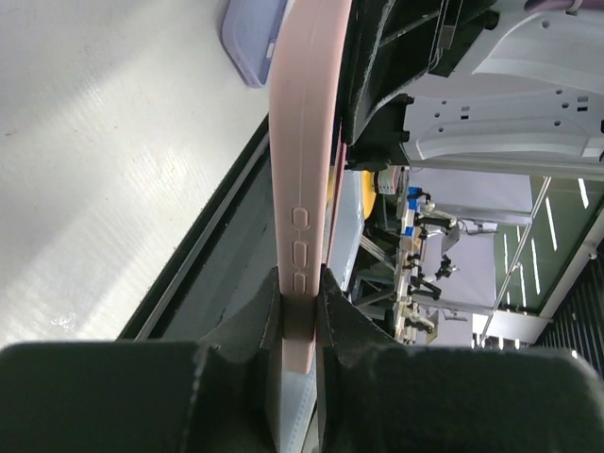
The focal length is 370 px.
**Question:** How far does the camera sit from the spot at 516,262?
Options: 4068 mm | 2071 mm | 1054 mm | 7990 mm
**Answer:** 4068 mm

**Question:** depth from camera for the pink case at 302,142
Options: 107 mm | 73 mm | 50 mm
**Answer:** 73 mm

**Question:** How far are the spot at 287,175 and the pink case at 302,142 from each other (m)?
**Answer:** 0.009 m

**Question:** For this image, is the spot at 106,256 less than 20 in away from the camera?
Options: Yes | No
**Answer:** Yes

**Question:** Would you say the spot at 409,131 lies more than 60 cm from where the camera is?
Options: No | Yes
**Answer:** No

